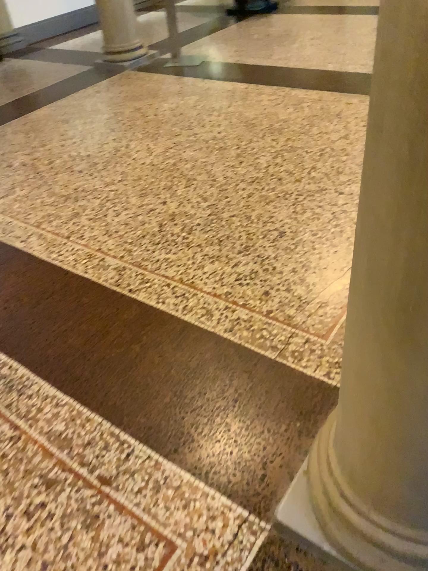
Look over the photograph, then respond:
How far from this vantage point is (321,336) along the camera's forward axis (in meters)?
1.84

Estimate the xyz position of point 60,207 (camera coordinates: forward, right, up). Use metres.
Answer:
(2.92, -0.94, 0.44)

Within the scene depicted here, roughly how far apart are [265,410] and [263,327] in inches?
15.7

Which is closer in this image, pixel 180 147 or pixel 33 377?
pixel 33 377

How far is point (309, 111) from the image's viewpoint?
370cm

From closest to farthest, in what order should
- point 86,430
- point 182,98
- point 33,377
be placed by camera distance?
point 86,430 < point 33,377 < point 182,98

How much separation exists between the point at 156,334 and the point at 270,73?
363 centimetres

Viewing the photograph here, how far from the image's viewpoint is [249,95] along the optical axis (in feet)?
13.7

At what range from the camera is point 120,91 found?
4.68 m

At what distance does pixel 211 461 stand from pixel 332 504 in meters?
0.41

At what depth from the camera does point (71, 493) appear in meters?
1.45

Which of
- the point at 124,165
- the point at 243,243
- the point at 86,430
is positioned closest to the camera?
the point at 86,430

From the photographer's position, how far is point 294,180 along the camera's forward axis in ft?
9.32

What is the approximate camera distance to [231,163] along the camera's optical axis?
311 centimetres

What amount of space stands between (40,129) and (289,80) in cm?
232

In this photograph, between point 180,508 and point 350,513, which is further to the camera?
point 180,508

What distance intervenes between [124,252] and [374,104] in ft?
6.39

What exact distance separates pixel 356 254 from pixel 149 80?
4756 mm

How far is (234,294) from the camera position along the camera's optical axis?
2.09 m

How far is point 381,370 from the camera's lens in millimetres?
825

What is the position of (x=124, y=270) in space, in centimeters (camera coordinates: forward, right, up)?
(232, -43, 5)

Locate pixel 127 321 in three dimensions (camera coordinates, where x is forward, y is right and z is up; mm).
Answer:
(2035, -370, -180)
